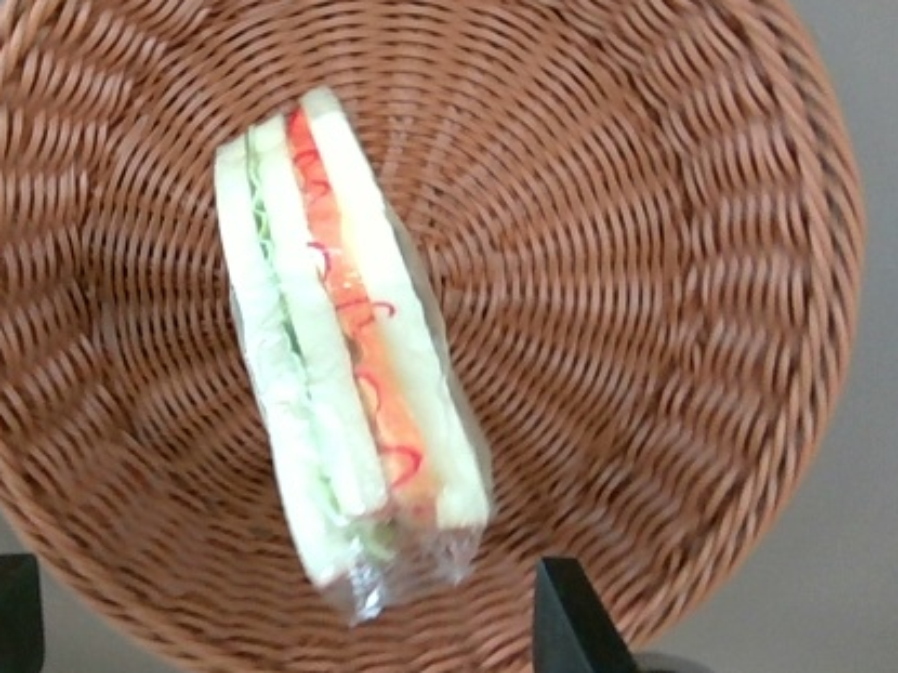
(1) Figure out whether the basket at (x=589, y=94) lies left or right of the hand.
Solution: That's right.
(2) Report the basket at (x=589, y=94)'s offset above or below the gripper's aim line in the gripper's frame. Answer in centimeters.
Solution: Go 10.2 cm up.
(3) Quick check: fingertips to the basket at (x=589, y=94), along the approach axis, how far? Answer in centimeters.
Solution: Roughly 14.6 cm.
